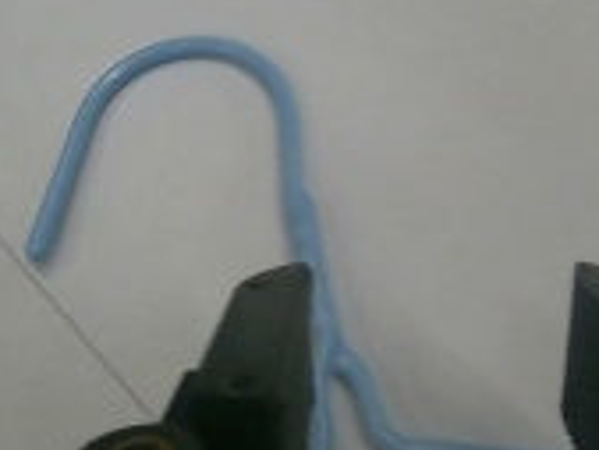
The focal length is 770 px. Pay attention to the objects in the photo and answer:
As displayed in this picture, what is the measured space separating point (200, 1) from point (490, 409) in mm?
113

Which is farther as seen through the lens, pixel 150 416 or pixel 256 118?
pixel 256 118

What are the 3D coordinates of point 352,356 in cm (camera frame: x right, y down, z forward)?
(1.1, 2.6, 14.9)

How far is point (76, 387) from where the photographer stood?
0.155 m

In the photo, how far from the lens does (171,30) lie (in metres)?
0.184

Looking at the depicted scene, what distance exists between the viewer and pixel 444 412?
14.2 cm

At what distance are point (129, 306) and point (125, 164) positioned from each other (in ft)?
0.106

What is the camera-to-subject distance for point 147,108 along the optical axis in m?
0.177

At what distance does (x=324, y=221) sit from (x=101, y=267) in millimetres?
47

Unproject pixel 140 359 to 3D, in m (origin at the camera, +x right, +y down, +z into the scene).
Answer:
(-0.031, 0.027, 0.155)

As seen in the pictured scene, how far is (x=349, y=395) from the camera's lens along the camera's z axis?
0.479 ft

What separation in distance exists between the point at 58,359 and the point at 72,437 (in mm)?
16

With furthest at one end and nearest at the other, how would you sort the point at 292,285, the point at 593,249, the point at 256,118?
the point at 256,118, the point at 593,249, the point at 292,285

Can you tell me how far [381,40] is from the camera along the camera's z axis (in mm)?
175

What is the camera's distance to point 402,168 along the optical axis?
0.533 ft

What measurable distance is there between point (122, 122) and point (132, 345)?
2.01 inches

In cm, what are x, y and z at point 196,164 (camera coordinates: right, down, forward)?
(-2.2, -1.3, 17.0)

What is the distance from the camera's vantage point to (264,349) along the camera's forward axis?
8.0cm

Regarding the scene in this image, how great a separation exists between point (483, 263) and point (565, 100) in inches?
1.61

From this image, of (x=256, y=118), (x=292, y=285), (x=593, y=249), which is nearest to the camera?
(x=292, y=285)

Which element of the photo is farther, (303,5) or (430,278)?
(303,5)

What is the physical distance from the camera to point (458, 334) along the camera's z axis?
0.147 metres

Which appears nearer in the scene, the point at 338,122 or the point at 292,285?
the point at 292,285
